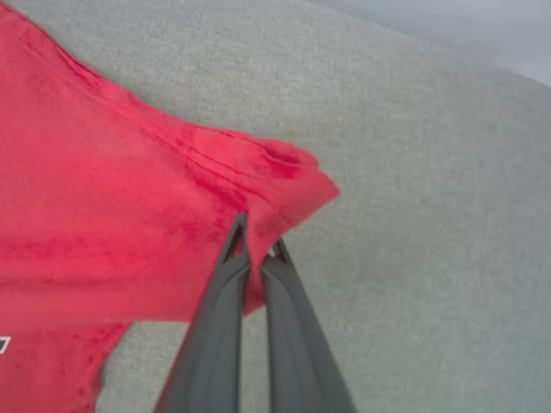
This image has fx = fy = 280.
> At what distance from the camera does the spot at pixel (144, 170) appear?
I'd estimate 17.8 centimetres.
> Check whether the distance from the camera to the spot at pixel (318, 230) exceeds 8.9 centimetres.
yes
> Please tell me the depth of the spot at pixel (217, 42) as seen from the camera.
Roughly 21.1 centimetres.
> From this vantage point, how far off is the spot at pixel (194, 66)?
About 20.4 centimetres from the camera.
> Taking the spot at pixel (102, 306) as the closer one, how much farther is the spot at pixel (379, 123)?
The spot at pixel (379, 123) sits 5.4 centimetres further back.
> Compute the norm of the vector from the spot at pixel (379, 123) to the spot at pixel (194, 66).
Around 15.0 centimetres, point to point.
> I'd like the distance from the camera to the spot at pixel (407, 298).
About 21.8 centimetres.
